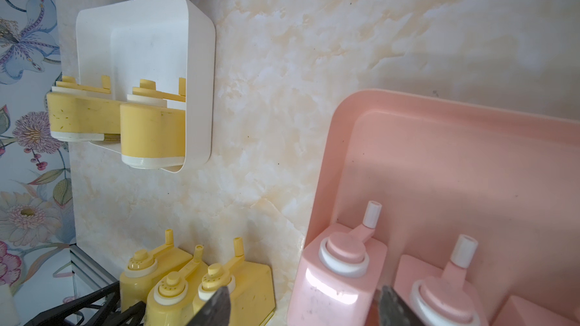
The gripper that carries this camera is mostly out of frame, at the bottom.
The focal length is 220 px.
[request] which one closer to gripper, the end pink sharpener located at x=342, y=259 or the pink tray located at x=509, y=178?
[reply] end pink sharpener
